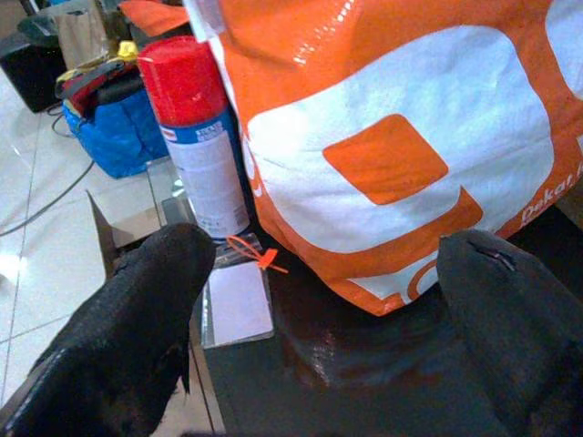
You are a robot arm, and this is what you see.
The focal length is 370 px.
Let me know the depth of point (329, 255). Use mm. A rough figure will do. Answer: 278
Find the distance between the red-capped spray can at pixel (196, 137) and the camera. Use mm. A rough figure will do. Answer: 304
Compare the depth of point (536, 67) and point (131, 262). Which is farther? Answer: point (536, 67)
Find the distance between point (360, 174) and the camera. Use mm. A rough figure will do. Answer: 226
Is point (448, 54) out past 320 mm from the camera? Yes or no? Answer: No.
